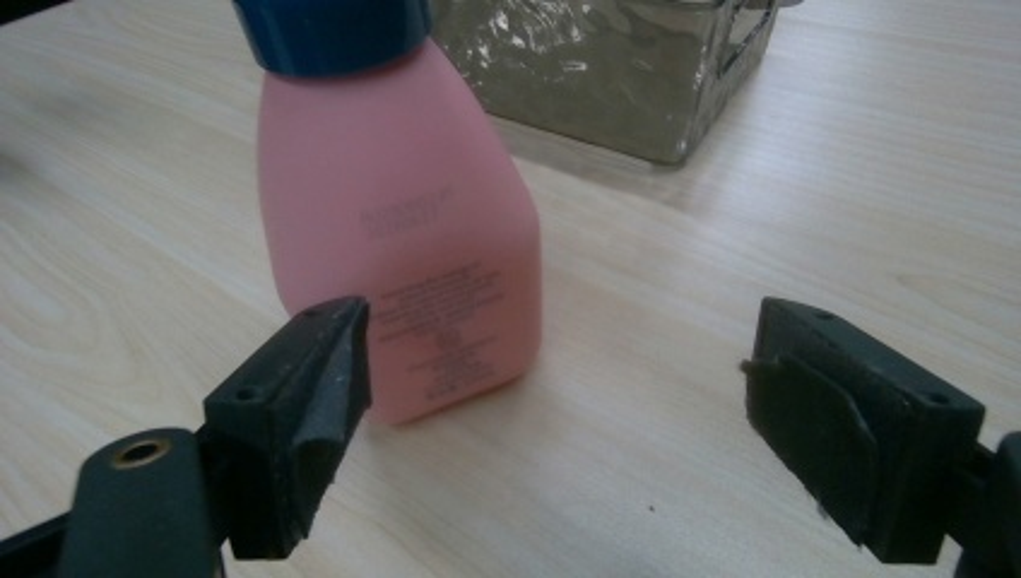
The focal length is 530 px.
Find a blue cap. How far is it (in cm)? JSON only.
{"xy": [314, 37], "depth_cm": 9.6}
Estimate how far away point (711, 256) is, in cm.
21.6
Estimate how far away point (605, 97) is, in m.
0.246
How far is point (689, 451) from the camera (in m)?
0.160
